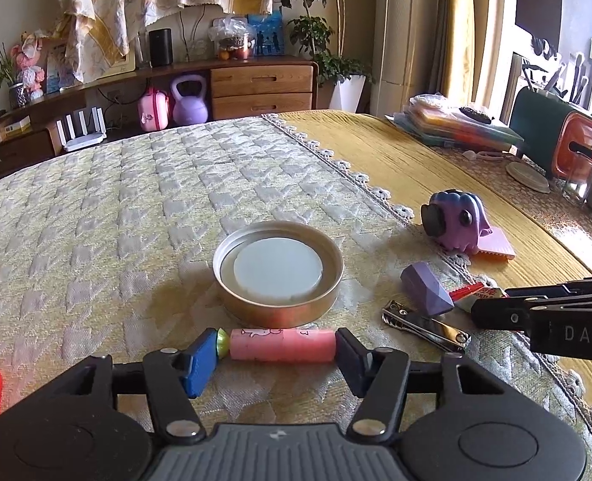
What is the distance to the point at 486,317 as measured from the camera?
0.520ft

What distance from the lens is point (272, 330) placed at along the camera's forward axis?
0.156 meters

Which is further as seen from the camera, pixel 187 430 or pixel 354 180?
pixel 354 180

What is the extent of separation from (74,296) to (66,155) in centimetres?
29.5

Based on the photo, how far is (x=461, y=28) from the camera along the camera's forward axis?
1133mm

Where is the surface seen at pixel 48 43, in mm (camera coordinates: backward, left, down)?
(-1053, 1283, -1091)

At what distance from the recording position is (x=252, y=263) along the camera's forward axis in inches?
7.26

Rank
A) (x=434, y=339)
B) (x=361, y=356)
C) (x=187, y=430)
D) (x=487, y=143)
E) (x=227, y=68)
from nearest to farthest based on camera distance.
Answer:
(x=187, y=430) < (x=361, y=356) < (x=434, y=339) < (x=487, y=143) < (x=227, y=68)

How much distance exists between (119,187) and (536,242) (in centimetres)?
44.1

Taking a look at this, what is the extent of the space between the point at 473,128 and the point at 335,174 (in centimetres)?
29.8

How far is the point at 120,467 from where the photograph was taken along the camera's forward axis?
1.58 inches

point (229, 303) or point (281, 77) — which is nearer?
point (229, 303)

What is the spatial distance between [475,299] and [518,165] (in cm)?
38.9

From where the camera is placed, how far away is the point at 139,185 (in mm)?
300

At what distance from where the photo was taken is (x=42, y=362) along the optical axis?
133 mm

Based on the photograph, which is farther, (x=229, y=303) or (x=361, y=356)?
(x=229, y=303)

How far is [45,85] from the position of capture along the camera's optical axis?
1.173m

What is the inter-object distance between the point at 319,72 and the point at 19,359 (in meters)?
1.615

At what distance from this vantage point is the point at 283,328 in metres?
0.162

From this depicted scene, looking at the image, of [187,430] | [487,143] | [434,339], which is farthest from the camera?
[487,143]

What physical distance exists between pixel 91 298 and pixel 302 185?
0.213 m

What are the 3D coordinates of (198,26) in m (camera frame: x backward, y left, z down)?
(-1.376, 0.501, -1.172)

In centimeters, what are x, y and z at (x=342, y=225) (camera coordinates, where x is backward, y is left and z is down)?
(-25.6, -3.7, -1.3)
